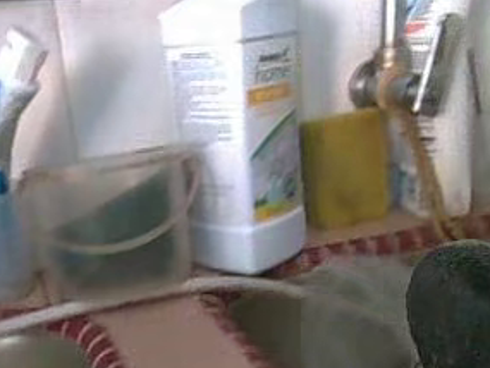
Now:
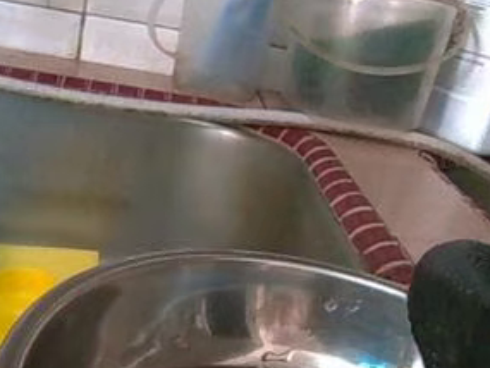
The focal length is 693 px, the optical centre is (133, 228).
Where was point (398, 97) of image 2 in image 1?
[158, 257]
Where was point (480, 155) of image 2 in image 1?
[258, 274]
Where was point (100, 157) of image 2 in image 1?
out of view
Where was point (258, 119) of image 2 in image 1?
[35, 322]
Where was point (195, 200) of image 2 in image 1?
out of view
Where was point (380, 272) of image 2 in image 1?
out of view
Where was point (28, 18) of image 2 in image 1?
out of view
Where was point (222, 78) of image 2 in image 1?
out of view
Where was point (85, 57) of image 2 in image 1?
out of view
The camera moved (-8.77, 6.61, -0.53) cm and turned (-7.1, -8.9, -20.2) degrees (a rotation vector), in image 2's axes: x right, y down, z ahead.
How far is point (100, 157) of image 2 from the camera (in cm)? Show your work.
Same point in image 1: out of view, so can't triangulate
Depth by eye: about 50.1 cm
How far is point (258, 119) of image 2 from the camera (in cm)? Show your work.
Same point in image 1: (35, 322)
Lens distortion: small
Corrected for the turn = (35, 322) rotated by (7.1, 8.9, 20.2) degrees = (131, 216)
Disparity in x = 131 - 258 = -127 px
Pixels from centre = 131 - 133 = -2 px
Depth = (focal length * move right - pixels from centre * move ahead) / disparity = (693 * (-8.77) - (-2) * (-0.53)) / (-127) = (-6077.61 - 1.06) / (-127) = -6078.67 / (-127) = 47.9 cm
